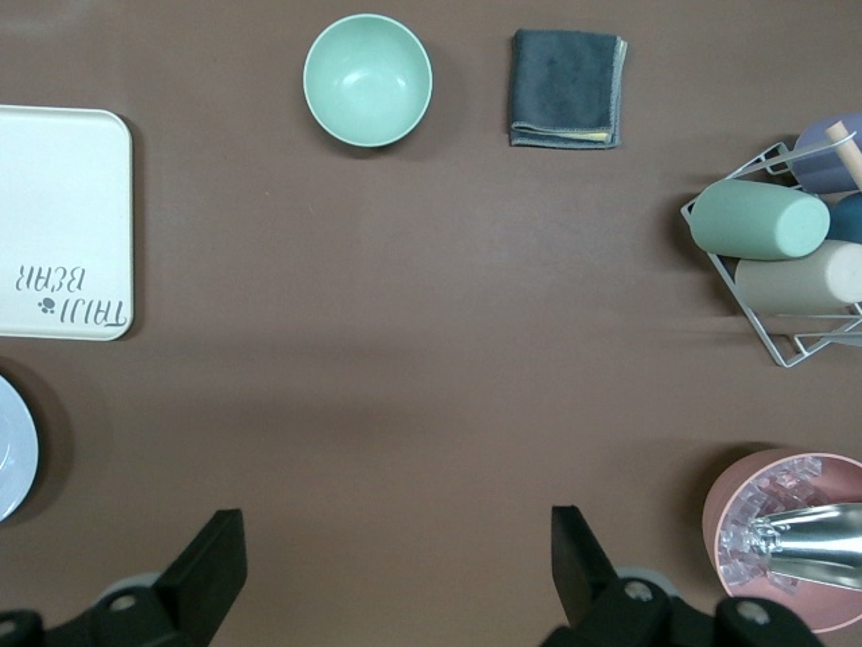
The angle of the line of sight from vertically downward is 5°.
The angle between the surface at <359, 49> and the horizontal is 37°.
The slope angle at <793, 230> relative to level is 12°.
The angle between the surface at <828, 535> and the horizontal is 24°.
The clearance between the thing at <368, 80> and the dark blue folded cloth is 8.7 centimeters.
